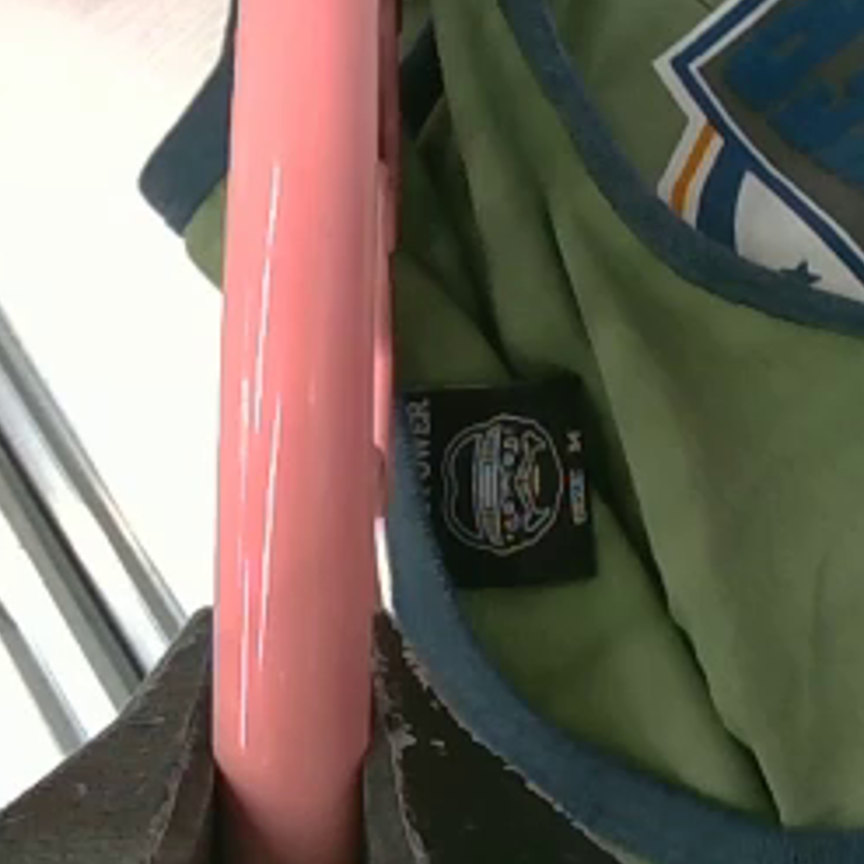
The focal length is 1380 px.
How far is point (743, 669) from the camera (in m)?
0.244
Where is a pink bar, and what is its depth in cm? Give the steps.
Position in the image: (306, 236)
Edges: (223, 444), (377, 449)
Size in the image = √((377 − 223)² + (449 − 444)²) = 154 px
Real size ≈ 1.2 cm
Depth = focal length × real size ÷ size in the image = 1380 × 1.2 ÷ 154 = 10.8 cm
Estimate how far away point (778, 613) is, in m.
0.246
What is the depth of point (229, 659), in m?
0.102
